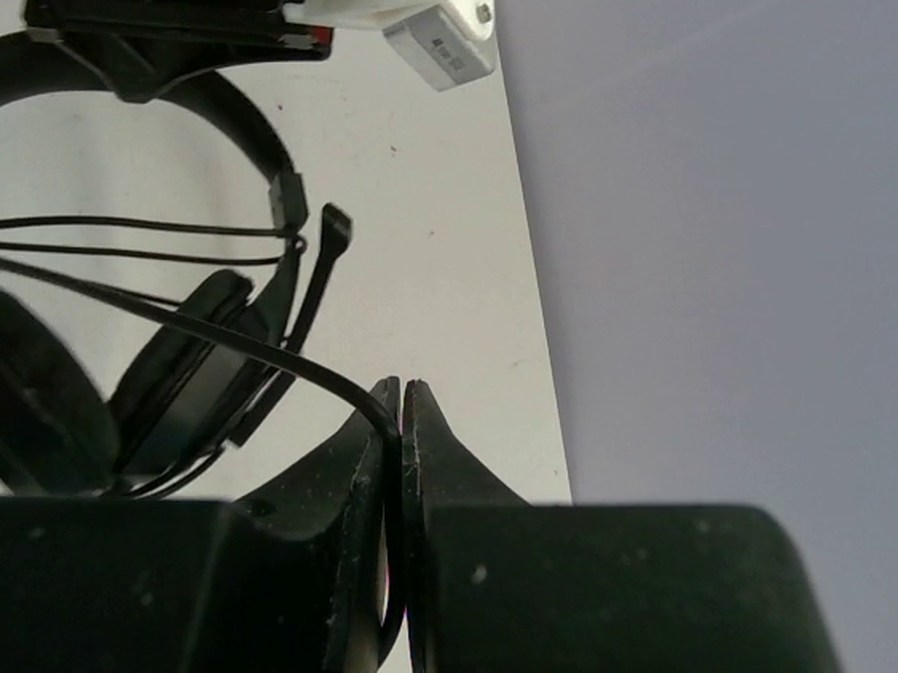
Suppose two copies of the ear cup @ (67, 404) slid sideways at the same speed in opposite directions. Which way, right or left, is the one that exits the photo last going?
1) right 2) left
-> 1
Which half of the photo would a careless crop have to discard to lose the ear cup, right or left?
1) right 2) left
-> 2
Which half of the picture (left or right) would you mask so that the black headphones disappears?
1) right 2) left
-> 2
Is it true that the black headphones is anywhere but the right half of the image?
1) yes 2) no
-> 1
